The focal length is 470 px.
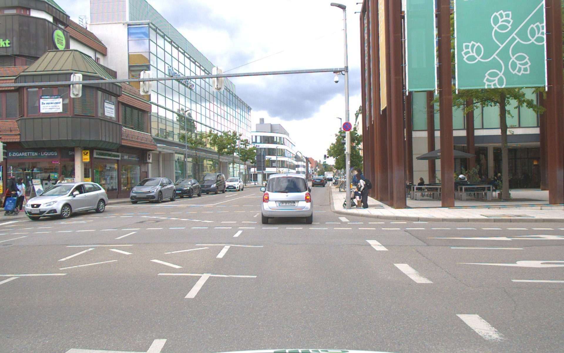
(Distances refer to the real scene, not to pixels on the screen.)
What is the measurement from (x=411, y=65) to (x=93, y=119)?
19.8 m

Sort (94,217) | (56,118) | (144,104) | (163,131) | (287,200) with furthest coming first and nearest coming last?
(163,131) > (144,104) > (56,118) > (94,217) > (287,200)

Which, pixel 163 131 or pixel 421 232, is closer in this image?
pixel 421 232

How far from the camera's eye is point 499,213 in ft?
53.5

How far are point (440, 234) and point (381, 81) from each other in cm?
1471

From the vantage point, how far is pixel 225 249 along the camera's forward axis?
32.5 feet

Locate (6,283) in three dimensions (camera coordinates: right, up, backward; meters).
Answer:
(-4.17, -1.56, -7.07)

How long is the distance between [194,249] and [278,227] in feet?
14.0

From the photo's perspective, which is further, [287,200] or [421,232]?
[287,200]

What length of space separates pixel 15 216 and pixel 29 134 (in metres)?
9.13

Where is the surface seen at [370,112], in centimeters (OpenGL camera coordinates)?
(529, 369, -3000)

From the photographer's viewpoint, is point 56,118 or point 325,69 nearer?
point 325,69

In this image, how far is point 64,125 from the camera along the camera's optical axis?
28706mm

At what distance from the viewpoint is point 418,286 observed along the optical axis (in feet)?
21.6

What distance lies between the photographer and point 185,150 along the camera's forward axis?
186 ft

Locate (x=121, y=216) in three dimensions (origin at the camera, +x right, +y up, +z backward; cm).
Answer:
(-695, -172, -1992)

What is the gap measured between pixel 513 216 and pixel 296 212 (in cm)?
692

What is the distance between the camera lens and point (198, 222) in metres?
15.8

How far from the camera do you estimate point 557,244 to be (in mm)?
10293

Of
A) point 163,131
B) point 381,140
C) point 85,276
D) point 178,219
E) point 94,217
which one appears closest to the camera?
point 85,276

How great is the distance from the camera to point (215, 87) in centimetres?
2118

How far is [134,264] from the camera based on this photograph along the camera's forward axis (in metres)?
8.35

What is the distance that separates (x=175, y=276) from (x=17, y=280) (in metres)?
2.53
